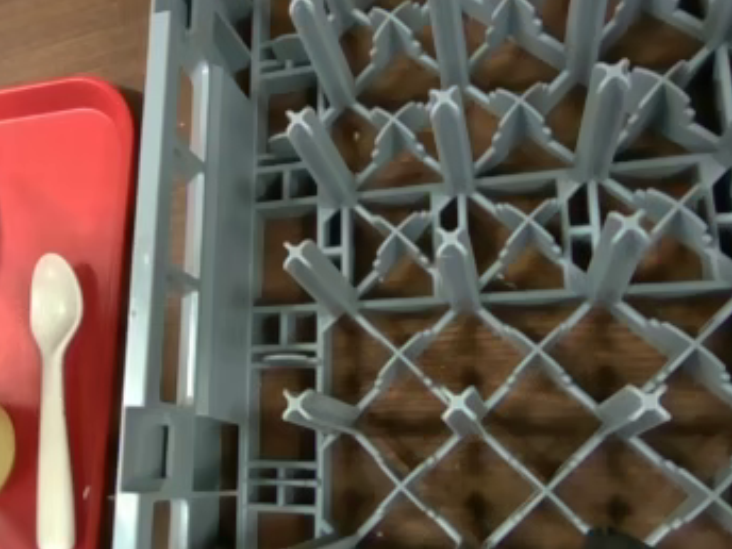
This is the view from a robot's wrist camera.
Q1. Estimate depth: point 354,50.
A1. approximately 359mm

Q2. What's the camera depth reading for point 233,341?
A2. approximately 302mm

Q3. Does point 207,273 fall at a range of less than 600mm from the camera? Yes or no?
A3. yes

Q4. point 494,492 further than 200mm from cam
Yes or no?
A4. yes

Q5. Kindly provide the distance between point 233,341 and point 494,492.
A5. approximately 127mm

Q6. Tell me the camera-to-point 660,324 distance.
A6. approximately 281mm

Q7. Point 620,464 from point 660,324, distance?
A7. approximately 57mm

